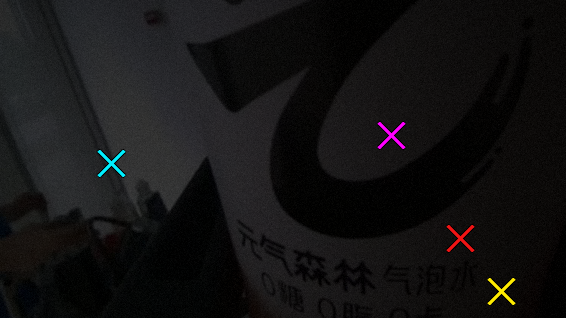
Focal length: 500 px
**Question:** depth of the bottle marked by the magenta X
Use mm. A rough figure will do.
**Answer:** ~60 millimetres.

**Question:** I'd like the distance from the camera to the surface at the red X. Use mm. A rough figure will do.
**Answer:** ~66 millimetres.

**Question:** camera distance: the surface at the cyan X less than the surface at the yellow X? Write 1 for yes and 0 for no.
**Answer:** 0

